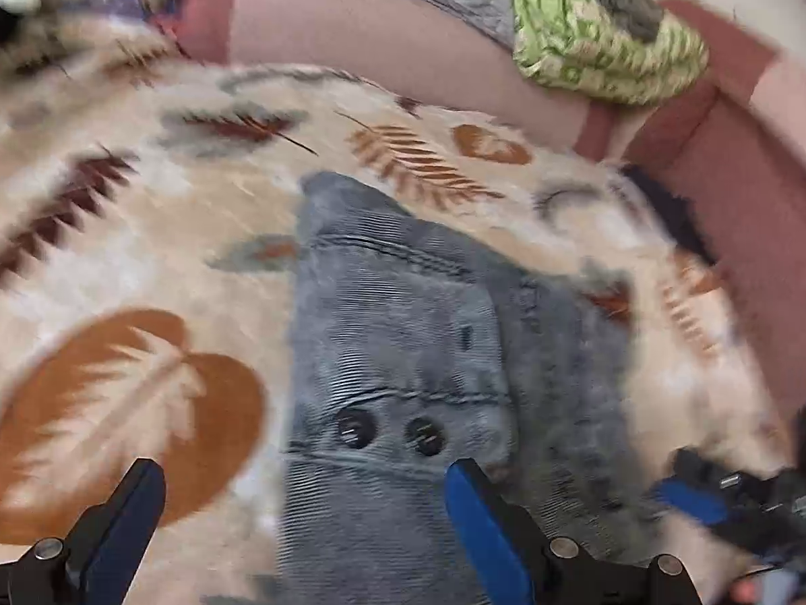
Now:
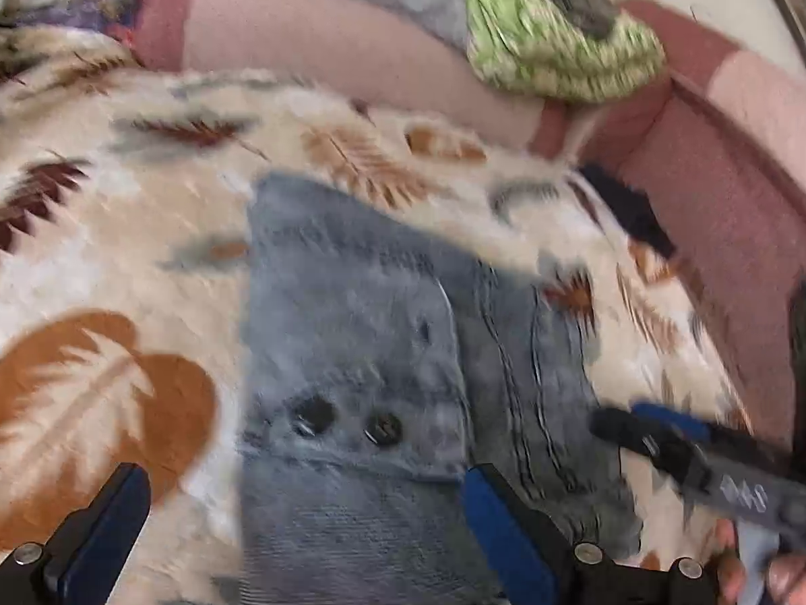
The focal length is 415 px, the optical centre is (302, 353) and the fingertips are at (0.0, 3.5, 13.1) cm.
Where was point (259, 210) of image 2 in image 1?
[308, 210]
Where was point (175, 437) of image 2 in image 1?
[226, 438]
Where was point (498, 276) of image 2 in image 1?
[542, 284]
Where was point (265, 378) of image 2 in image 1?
[309, 383]
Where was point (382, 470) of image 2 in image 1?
[422, 479]
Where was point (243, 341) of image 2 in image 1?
[292, 345]
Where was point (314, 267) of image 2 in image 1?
[360, 272]
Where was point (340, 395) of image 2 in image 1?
[383, 401]
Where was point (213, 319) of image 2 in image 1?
[264, 320]
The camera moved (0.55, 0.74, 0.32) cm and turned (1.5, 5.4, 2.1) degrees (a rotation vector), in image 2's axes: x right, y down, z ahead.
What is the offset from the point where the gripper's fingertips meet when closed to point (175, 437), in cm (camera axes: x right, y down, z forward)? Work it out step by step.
Match in image 1: (226, 438)
Lens distortion: too large to triangulate
Estimated depth ≈ 17.0 cm
Right of the camera ≈ -5.5 cm
Down from the camera ≈ 3.6 cm
Offset = (right, down, depth) − fingertips = (-5.5, 3.6, 17.0) − (0.0, 3.5, 13.1) = (-5.5, 0.1, 3.9) cm
Between the fingers? no
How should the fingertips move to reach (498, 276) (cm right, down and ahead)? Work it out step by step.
Match in image 1: (542, 284)
Lens distortion: too large to triangulate
Estimated depth ≈ 22.3 cm
Right of the camera ≈ 11.6 cm
Down from the camera ≈ -4.6 cm
Offset = (right, down, depth) − fingertips = (11.6, -4.6, 22.3) − (0.0, 3.5, 13.1) = (11.6, -8.1, 9.2) cm
Between the fingers? no
